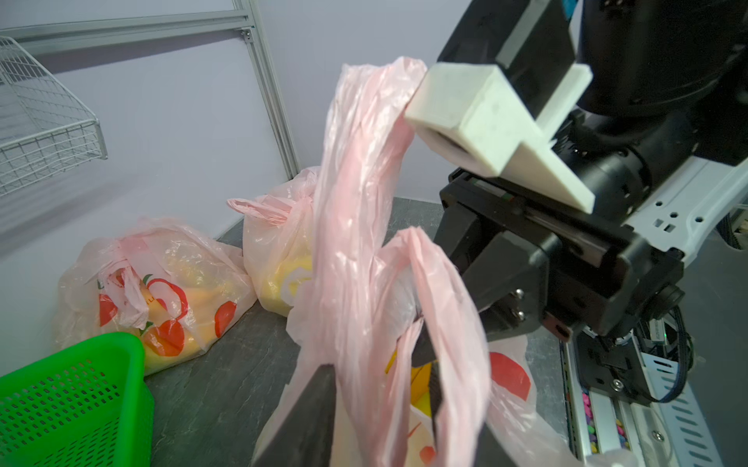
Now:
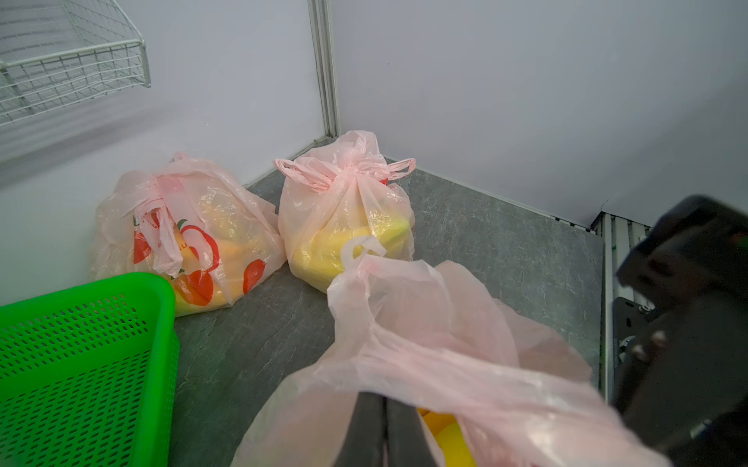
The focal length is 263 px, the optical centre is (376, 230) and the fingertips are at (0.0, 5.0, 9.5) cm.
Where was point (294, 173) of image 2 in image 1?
[247, 209]
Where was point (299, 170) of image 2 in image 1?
[252, 206]
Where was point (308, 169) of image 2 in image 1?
[262, 205]
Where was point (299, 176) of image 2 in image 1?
[253, 211]
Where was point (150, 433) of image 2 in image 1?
out of view
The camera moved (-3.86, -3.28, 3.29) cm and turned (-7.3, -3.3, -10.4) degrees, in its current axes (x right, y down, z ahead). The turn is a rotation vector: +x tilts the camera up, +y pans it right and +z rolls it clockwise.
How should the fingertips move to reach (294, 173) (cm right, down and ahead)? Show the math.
Same point in image 1: (247, 209)
Lens distortion: small
With the camera's turn undone = (247, 209) rotated by (7.3, 3.3, 10.4) degrees = (271, 154)
Shift in x = 271 - 294 = -23 px
Pixels from centre = 271 - 376 = -105 px
Depth = (focal length * move right - pixels from centre * move ahead) / shift = (263 * (-3.86) - (-105) * 3.29) / (-23) = (-1015.18 - (-345.45)) / (-23) = -669.73 / (-23) = 29.1 cm
Right of the camera ~ -9.1 cm
Down from the camera ~ -6.0 cm
Offset = (right, down, depth) - fingertips = (-9.1, -6.0, 29.1) - (0.0, 5.0, 9.5) = (-9.1, -11.0, 19.6) cm
Between the fingers? no
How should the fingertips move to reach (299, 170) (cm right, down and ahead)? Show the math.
Same point in image 1: (252, 206)
Lens distortion: small
With the camera's turn undone = (252, 206) rotated by (7.3, 3.3, 10.4) degrees = (276, 152)
Shift in x = 276 - 299 = -23 px
Pixels from centre = 276 - 376 = -100 px
Depth = (focal length * move right - pixels from centre * move ahead) / shift = (263 * (-3.86) - (-100) * 3.29) / (-23) = (-1015.18 - (-329)) / (-23) = -686.18 / (-23) = 29.8 cm
Right of the camera ~ -8.8 cm
Down from the camera ~ -6.4 cm
Offset = (right, down, depth) - fingertips = (-8.8, -6.4, 29.8) - (0.0, 5.0, 9.5) = (-8.8, -11.4, 20.3) cm
Between the fingers? no
